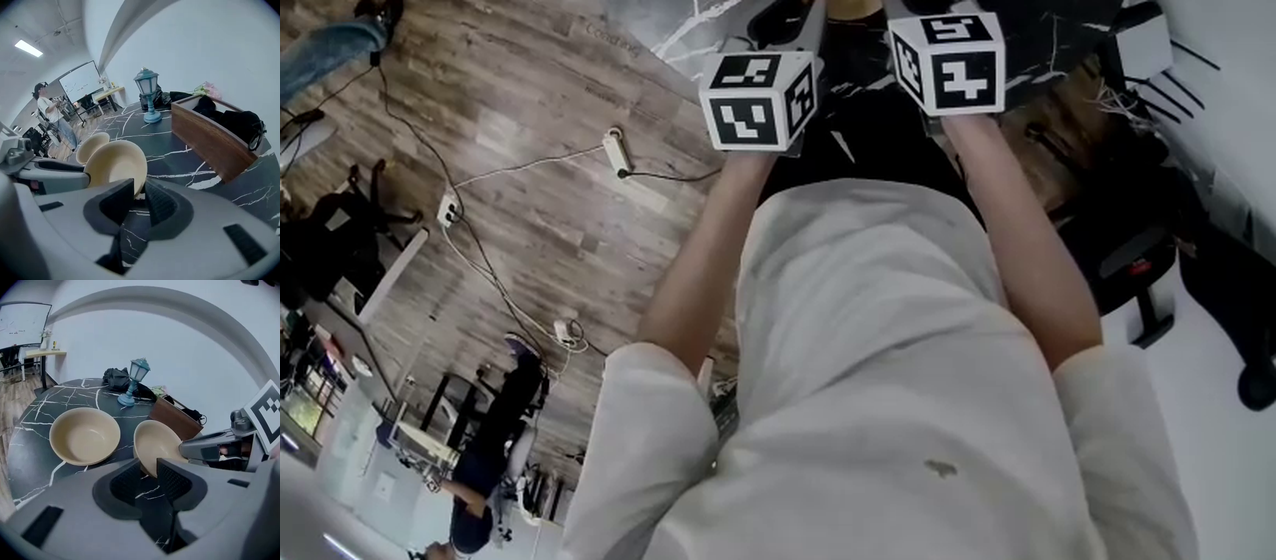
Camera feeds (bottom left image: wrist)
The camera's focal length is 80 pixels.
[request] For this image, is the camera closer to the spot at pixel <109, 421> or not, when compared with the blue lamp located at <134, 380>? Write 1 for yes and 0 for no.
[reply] 1
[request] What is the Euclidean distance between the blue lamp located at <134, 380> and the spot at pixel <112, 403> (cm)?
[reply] The distance is about 11.9cm.
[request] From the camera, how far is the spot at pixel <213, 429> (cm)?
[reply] About 55.4cm.
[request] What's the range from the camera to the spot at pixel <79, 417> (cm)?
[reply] It's about 15.2cm away.
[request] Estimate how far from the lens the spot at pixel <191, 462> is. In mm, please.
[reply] That's 229mm.
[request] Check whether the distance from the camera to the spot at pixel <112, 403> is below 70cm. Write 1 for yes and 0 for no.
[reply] 1
